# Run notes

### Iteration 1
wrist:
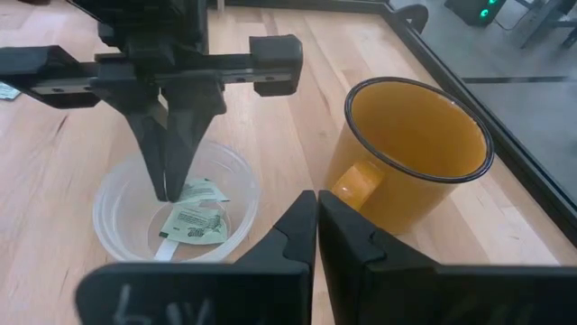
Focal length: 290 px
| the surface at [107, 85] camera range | 17.2cm |
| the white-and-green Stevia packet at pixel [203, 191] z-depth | 25.0cm |
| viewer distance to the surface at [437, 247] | 25.9cm |

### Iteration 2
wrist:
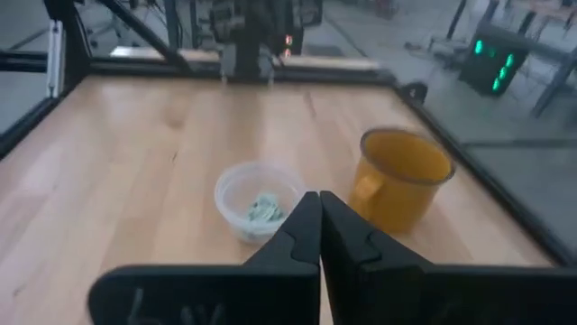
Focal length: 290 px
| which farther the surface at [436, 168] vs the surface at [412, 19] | the surface at [412, 19] |
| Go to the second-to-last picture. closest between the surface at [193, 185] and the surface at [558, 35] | the surface at [193, 185] |
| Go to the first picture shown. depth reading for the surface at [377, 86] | 24.7cm |
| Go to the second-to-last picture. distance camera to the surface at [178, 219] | 23.5cm |
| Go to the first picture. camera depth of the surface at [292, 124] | 33.7cm |
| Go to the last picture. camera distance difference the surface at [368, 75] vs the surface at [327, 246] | 67.5cm |
